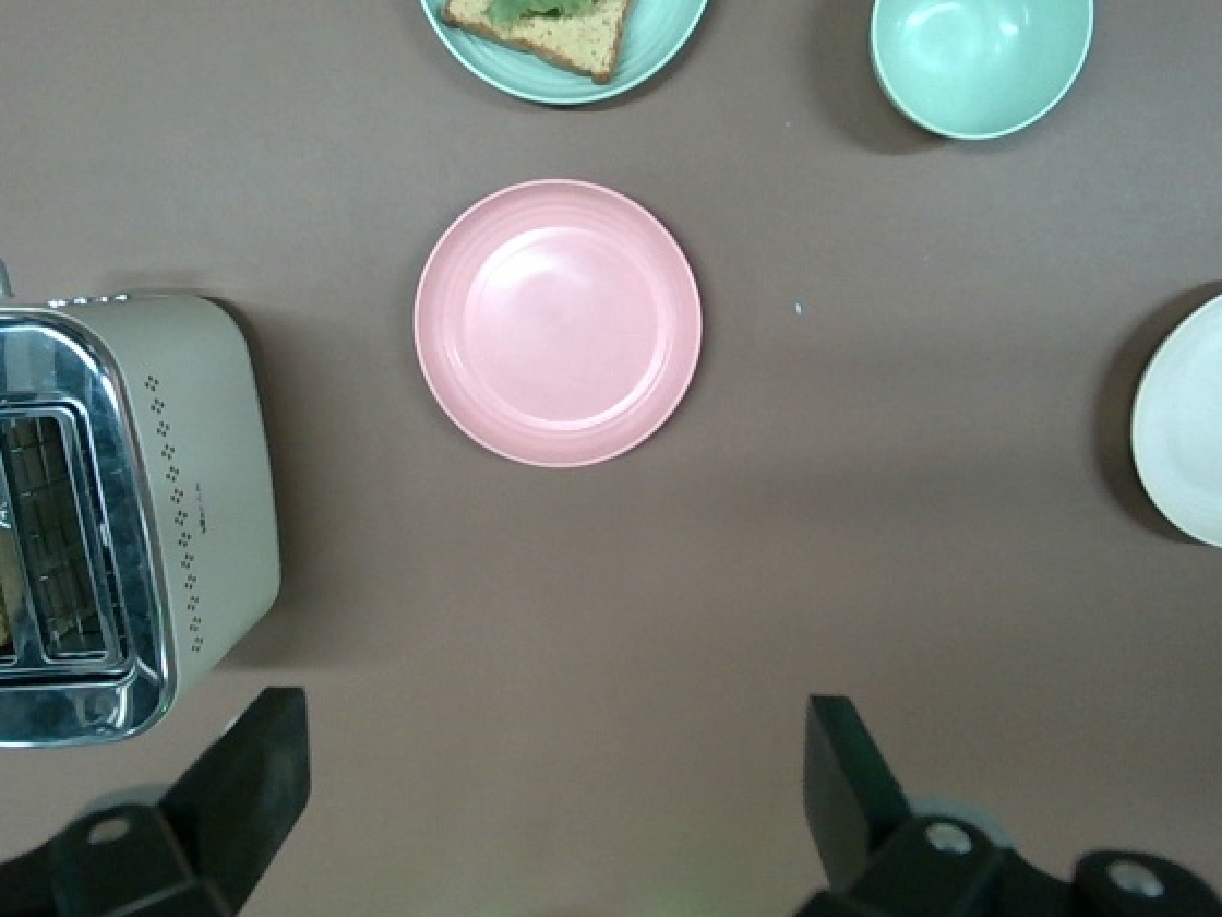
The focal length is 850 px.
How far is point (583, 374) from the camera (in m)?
0.611
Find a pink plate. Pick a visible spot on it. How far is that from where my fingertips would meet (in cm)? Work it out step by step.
Where the fingertips would meet: pixel (558, 742), depth ≈ 16.4 cm
Pink plate: pixel (557, 304), depth ≈ 60.2 cm
Ahead = object depth - fingertip depth = 60.2 - 16.4 = 43.8 cm
Right of the fingertips ≈ -2.8 cm
Down from the fingertips ≈ -14.6 cm
Distance = √(ahead² + right² + down²) = √(43.8² + (-2.8)² + (-14.6)²) = 46.3 cm
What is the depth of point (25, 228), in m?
0.598
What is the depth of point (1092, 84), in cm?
56.3
